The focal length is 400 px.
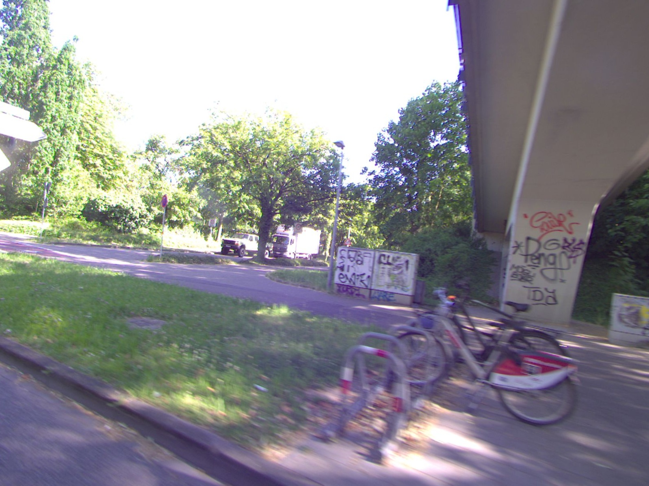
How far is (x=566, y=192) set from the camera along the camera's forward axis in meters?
9.12

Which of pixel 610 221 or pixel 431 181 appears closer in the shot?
pixel 610 221

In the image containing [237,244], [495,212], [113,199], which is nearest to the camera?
[495,212]

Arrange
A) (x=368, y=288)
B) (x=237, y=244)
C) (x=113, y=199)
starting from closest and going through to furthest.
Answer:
(x=368, y=288) < (x=113, y=199) < (x=237, y=244)

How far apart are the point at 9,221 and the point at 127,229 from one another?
8183 mm

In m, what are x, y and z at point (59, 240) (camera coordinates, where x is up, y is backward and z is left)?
(0.15, -22.53, 15.48)

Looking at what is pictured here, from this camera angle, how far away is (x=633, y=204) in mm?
16727

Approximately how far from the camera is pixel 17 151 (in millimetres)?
29321

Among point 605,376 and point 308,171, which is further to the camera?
point 308,171

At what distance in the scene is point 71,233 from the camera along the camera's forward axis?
26.7m

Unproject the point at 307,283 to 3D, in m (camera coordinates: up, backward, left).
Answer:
(-1.31, -13.31, 0.60)

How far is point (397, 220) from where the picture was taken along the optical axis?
21497 millimetres

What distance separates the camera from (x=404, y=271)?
37.0ft

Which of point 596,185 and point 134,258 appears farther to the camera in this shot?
point 134,258

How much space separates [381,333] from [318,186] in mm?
18606

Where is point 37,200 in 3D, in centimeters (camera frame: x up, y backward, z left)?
(310, -2918, 2175)

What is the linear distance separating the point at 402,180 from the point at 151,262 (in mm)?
14870

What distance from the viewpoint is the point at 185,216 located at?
3610cm

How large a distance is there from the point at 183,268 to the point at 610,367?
45.9 feet

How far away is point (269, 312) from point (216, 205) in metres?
39.4

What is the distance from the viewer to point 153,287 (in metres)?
8.64

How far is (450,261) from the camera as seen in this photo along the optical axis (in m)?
14.7

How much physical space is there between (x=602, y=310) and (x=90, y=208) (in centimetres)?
3283
